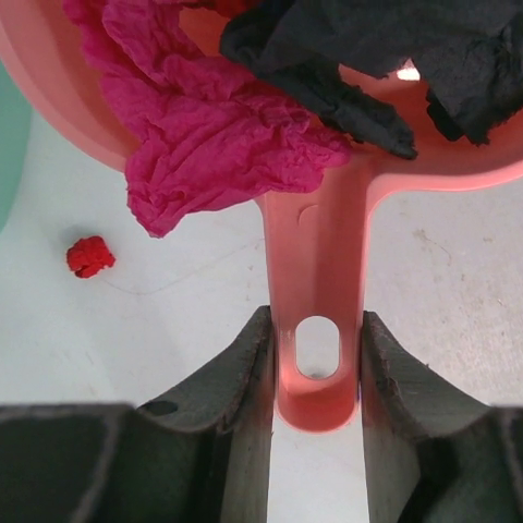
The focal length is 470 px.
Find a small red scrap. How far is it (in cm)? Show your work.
Location: (90, 255)
Edges: (80, 238), (97, 273)
Size in the image = √((97 - 80)² + (273 - 238)²) = 39 px
Real size ≈ 3.2 cm
Depth = focal length · real size / size in the image = 470 · 3.2 / 39 = 38.6 cm
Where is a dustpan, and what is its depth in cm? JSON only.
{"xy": [317, 246], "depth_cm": 12.0}
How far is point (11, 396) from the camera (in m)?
0.431
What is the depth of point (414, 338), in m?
0.410
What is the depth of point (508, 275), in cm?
39.6
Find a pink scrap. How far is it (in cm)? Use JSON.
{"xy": [214, 120], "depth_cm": 10.3}
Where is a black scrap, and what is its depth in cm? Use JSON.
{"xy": [377, 53], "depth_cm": 9.6}
